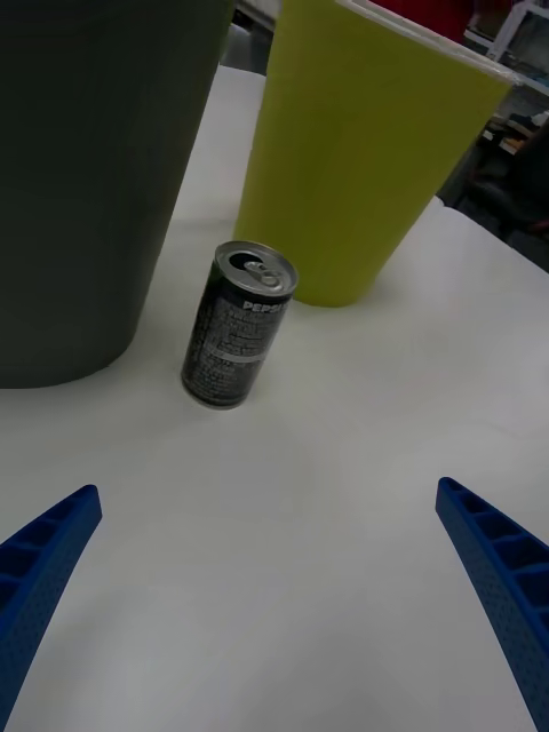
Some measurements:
Input: Find a green bin. Give the pixel, then the depth in m.
Output: (366, 150), 0.333m
Input: Quick one: depth of the small silver-gray can?
Output: 0.267m.
Input: Does this frame include the gray bin? Write 1 for yes and 0 for no.
Output: 1
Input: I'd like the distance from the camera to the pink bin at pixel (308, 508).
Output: Pink bin not visible.
